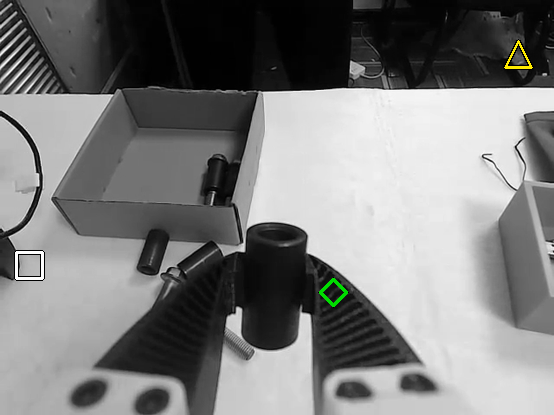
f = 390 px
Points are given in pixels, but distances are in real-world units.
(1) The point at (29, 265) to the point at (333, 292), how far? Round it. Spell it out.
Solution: Thirty-one centimetres.
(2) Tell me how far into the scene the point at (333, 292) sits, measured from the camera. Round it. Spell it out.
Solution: Twelve centimetres.
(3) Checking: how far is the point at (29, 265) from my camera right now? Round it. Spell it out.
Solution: Thirty-three centimetres.
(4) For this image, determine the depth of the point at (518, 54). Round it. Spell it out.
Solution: One hundred fifty-six centimetres.
